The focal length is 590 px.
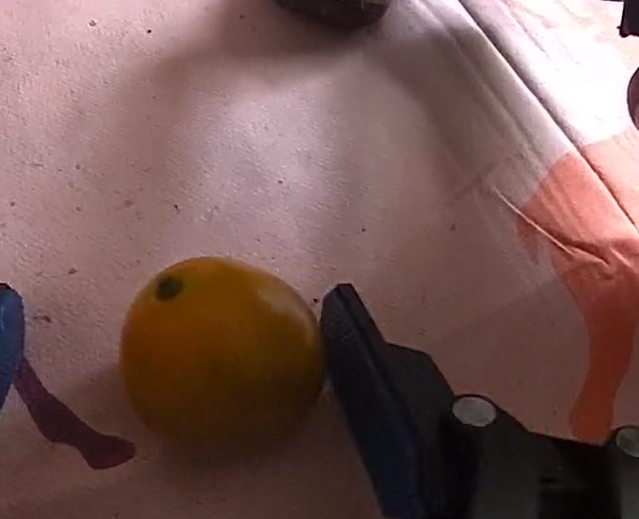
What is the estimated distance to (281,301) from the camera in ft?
0.346

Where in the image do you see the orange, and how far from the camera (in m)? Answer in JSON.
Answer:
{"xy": [221, 351], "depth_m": 0.098}

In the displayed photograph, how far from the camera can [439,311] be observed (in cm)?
13.9

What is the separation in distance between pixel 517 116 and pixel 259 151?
8.7cm

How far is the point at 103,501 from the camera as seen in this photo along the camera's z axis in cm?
10.3

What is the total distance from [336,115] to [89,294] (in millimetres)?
83

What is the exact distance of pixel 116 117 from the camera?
5.63 inches

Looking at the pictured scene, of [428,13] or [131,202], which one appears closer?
[131,202]

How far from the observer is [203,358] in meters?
0.098

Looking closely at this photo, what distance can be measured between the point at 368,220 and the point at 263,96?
4.6 centimetres

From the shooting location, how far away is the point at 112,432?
0.110m

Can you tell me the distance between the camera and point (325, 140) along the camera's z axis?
156mm

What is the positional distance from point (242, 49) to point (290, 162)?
4.2cm

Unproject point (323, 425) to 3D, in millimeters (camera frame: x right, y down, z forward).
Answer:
(2, 35, 121)

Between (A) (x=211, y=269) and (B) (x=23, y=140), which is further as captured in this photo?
(B) (x=23, y=140)

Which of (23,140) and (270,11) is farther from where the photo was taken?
(270,11)

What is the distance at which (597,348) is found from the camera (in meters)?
0.146

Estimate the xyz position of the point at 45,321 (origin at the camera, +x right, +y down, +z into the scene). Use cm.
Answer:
(-5.8, 1.5, 11.6)
